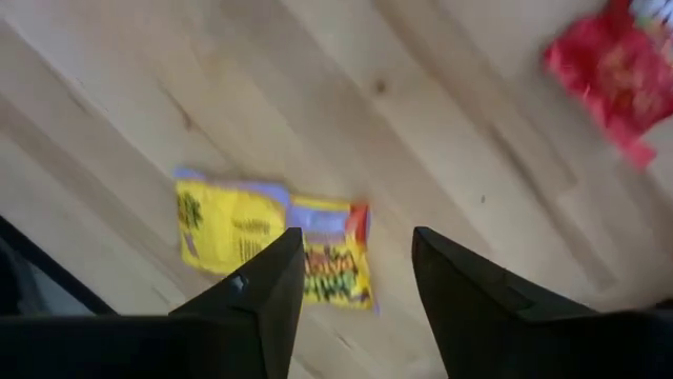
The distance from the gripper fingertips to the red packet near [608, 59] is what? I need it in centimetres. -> Something like 13.7 centimetres.
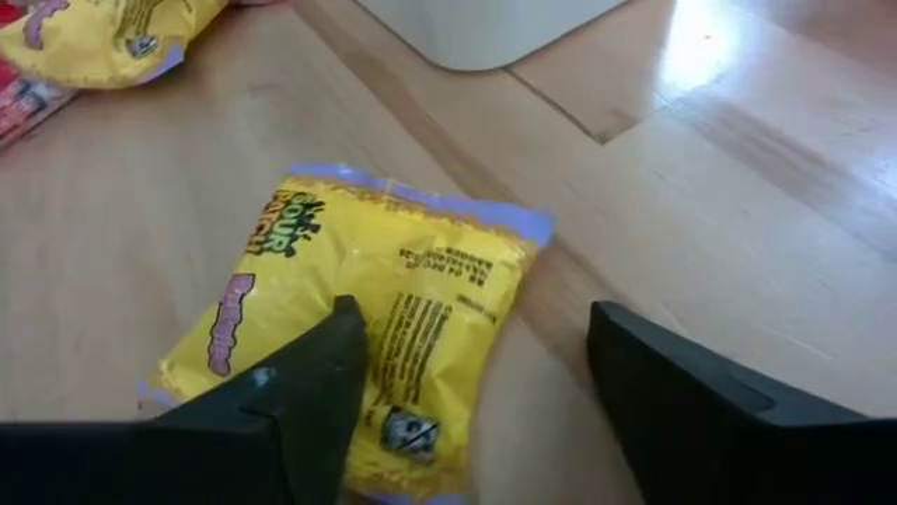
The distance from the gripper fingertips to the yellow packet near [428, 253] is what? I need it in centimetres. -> Something like 2.4 centimetres.
